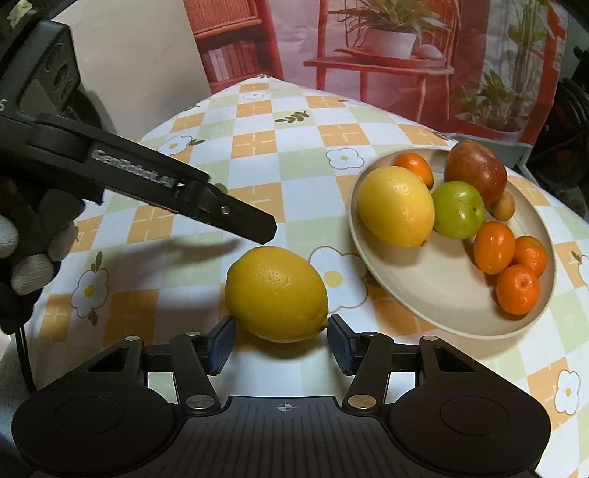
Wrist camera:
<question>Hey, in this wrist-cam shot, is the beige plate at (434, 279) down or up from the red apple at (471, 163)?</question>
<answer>down</answer>
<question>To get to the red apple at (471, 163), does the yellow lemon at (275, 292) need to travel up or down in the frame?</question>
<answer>up</answer>
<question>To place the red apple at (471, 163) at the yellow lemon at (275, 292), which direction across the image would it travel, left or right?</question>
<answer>left</answer>
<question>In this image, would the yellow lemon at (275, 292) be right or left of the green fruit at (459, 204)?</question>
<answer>left</answer>
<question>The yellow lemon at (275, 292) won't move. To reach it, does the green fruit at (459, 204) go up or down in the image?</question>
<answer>down</answer>
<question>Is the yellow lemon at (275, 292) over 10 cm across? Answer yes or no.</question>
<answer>no</answer>
